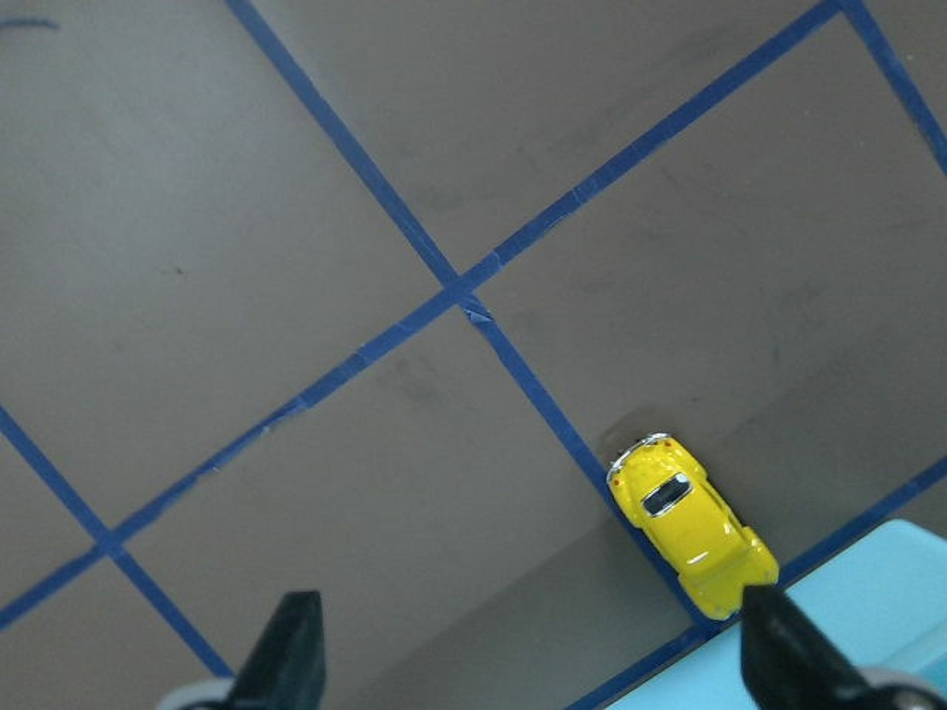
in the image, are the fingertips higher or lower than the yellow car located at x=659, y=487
The fingertips are lower in the image.
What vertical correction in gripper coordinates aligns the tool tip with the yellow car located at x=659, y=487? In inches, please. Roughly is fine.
Go 1 inch down.
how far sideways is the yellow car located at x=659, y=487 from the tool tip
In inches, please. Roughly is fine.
Approximately 3 inches right.
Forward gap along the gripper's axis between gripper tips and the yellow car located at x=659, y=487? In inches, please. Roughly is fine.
Still 7 inches.
